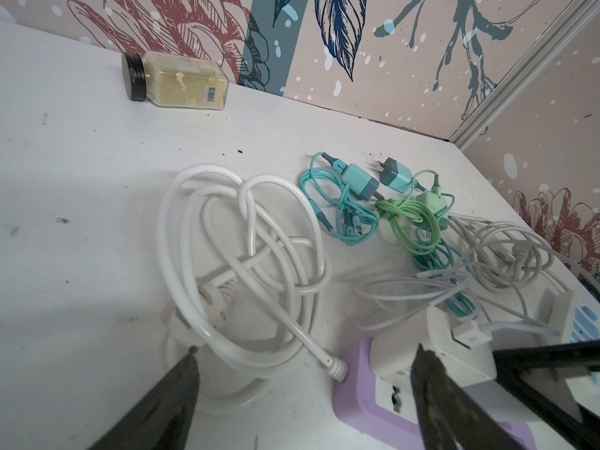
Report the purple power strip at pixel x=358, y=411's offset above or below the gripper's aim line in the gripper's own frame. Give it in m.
down by 0.080 m
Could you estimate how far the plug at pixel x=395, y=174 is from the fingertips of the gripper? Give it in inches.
approximately 13.7 in
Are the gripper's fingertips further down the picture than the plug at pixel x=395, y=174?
yes
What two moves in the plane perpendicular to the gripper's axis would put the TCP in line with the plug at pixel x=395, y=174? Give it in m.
right by 0.148 m, down by 0.029 m
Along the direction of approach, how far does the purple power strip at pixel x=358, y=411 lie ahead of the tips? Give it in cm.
approximately 2.7 cm
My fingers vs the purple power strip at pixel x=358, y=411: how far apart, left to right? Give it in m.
right by 0.035 m
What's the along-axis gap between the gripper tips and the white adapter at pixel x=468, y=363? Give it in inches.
approximately 1.1 in
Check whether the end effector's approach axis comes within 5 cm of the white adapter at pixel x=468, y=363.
no
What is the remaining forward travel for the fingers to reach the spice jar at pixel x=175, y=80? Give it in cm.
approximately 25.5 cm
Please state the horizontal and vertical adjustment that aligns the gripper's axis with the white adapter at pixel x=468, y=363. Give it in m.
right by 0.091 m, down by 0.040 m
